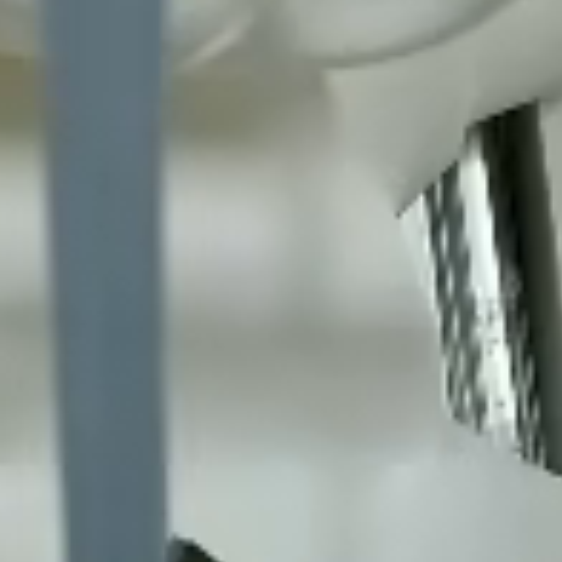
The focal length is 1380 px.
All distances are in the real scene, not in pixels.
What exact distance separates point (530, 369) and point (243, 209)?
88 millimetres

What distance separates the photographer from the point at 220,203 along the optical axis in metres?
0.303

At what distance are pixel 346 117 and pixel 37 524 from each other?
118 millimetres

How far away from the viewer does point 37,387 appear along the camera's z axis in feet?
0.915

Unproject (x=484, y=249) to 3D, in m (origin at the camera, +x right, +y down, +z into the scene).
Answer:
(0.050, -0.008, 0.351)

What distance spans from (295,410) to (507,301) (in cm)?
6.9

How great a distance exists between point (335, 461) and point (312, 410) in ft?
0.043

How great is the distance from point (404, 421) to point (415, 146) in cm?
6.6

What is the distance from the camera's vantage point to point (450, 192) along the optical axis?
1.153ft

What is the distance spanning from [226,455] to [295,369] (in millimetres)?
25

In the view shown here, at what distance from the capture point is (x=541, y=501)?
33.2 cm

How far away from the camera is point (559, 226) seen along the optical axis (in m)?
0.358

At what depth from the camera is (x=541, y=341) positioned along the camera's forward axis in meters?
0.348

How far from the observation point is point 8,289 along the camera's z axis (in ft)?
0.909

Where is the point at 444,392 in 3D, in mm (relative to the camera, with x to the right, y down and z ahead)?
(38, 26, 329)

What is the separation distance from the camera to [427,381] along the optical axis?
325mm

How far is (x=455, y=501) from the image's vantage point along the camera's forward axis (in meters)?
0.324

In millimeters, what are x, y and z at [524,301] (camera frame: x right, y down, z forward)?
(60, 5, 350)
